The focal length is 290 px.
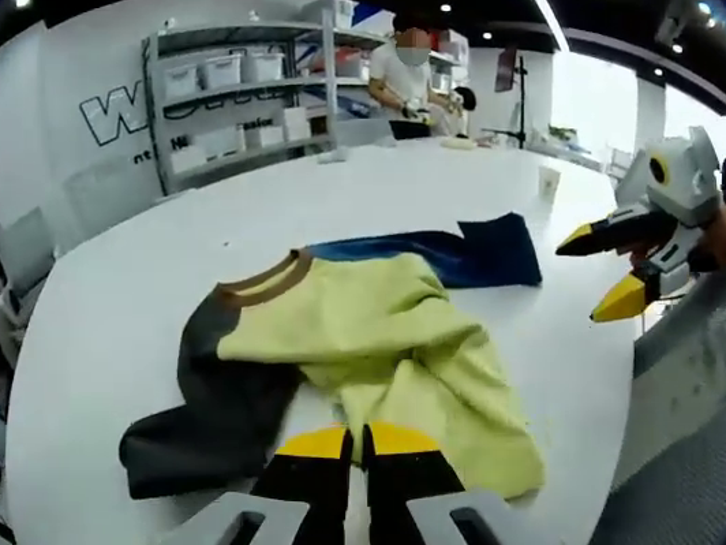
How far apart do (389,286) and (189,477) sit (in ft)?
0.882

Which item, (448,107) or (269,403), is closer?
(269,403)

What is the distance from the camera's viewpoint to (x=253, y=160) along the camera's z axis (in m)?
2.491

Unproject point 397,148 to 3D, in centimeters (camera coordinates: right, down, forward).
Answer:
(16.7, -59.5, 129.3)

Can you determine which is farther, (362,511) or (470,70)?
(470,70)

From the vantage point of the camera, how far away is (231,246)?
45.7cm

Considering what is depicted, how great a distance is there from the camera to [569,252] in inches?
9.55

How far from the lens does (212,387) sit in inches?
7.97

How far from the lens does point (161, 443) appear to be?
148mm

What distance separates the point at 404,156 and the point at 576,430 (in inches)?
43.46

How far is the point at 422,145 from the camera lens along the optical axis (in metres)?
1.405

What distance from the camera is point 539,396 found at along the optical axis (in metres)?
0.197

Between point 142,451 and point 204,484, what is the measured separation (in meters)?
0.057

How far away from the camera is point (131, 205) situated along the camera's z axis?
1.829 m

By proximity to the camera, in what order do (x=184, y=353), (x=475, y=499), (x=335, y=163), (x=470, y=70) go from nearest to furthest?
(x=475, y=499) → (x=184, y=353) → (x=335, y=163) → (x=470, y=70)

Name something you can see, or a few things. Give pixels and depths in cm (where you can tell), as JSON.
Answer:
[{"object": "brown collar", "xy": [262, 277], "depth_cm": 35.3}, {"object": "garment", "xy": [365, 342], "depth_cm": 21.3}, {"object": "white table", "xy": [105, 321]}]

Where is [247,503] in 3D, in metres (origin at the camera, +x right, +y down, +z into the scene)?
(-0.027, 0.054, 0.048)

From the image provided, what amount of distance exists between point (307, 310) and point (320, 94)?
129.19 inches
